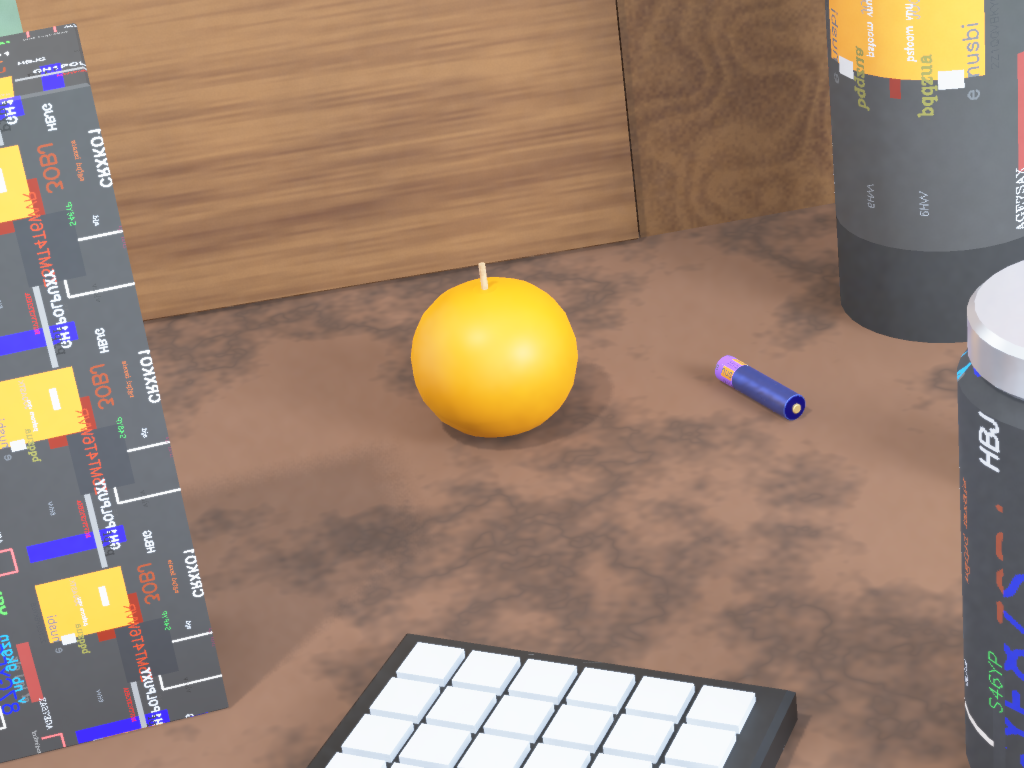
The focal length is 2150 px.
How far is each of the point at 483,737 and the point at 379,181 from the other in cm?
36.0

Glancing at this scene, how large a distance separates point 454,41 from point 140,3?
0.131 meters

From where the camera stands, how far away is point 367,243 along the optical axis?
946 millimetres

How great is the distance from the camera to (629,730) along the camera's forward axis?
62.8cm

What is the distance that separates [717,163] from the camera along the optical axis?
96.0 cm

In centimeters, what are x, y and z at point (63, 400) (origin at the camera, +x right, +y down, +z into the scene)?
(-13.1, 0.5, 62.9)

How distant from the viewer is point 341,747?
2.107 ft

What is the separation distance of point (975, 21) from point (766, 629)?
0.247 m

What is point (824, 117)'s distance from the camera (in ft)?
3.144

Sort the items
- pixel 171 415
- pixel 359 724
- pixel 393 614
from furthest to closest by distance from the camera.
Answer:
1. pixel 171 415
2. pixel 393 614
3. pixel 359 724

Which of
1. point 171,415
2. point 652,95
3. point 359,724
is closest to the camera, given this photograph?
point 359,724

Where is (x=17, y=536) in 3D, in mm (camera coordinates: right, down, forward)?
(-148, 46, 645)

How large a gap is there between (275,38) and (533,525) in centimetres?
25.8

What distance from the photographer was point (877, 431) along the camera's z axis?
79.5cm

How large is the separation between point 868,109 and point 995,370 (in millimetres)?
297

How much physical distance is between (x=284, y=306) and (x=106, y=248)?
339 mm

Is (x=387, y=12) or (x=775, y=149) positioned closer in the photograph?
(x=387, y=12)

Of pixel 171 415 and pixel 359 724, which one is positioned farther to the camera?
pixel 171 415

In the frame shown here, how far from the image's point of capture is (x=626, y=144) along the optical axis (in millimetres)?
942

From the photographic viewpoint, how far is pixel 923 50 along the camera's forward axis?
31.21 inches

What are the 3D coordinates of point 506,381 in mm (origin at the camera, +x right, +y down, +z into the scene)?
(-2, -1, 790)

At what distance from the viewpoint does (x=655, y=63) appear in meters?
0.933
